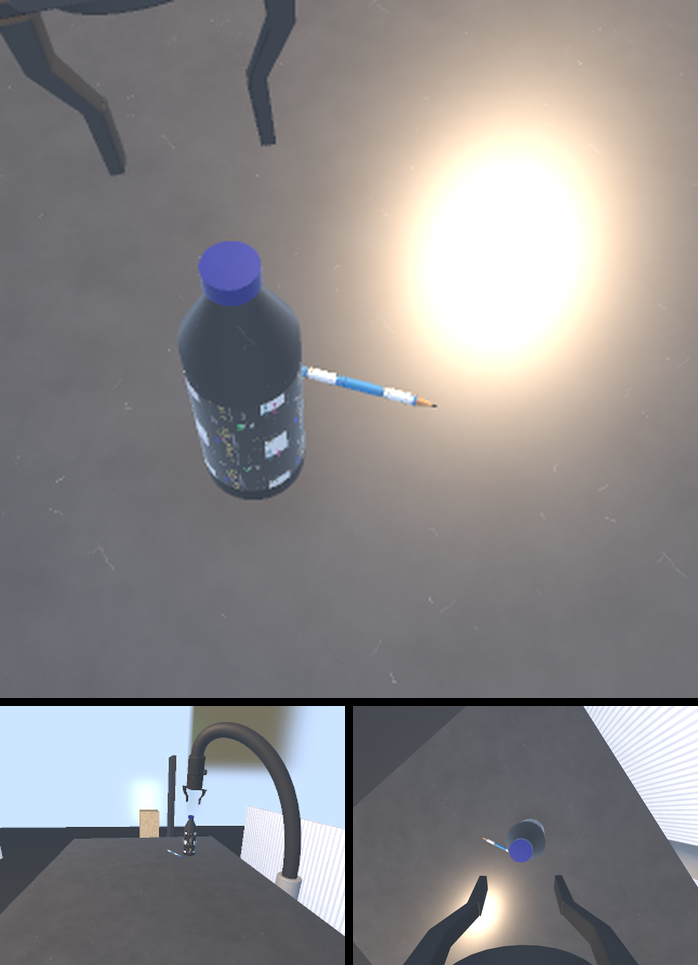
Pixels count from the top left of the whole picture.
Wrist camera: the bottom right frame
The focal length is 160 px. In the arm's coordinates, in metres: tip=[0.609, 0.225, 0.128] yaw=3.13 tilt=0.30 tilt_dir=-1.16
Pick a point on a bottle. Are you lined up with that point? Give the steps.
Bottle: at (523, 845)
Going straight down, the gripper lands at: (527, 860)
Offset right in the picture ≈ -0.004 m
Offset up in the picture ≈ 0.019 m
Picture right, in the arm's axes = (cos(yaw), sin(yaw)) = (cos(3.13), sin(3.13)) = (-1.000, 0.012)
Picture up, in the arm's axes = (-sin(yaw), cos(yaw)) = (-0.012, -1.000)
Move = offset right · picture right + offset up · picture up = -0.004 · (-1.000, 0.012) + 0.019 · (-0.012, -1.000) = (0.004, -0.019) m
New position = tip + move = (0.609, 0.225) + (0.004, -0.019) = (0.613, 0.206) m
Distance to move = √(0.004² + (-0.019)²) = 0.019 m
Lined up (within 0.02 m)? 0.019 < 0.02, so yes
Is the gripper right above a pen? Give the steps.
Pen: at (495, 844)
Going straight down, the gripper lands at: (527, 860)
Offset right in the picture ≈ -0.099 m
Offset up in the picture ≈ -0.021 m, after correcting for the viewing angle (in raw pixels, the point is above the landing spot)
Picture right, in the arm's axes = (cos(yaw), sin(yaw)) = (cos(3.13), sin(3.13)) = (-1.000, 0.012)
Picture up, in the arm's axes = (-sin(yaw), cos(yaw)) = (-0.012, -1.000)
Move = offset right · picture right + offset up · picture up = -0.099 · (-1.000, 0.012) + (-0.021) · (-0.012, -1.000) = (0.099, 0.020) m
New position = tip + move = (0.609, 0.225) + (0.099, 0.020) = (0.708, 0.245) m
Distance to move = √(0.099² + 0.020²) = 0.101 m
Lined up (within 0.02 m)? 0.101 ≥ 0.02, so no
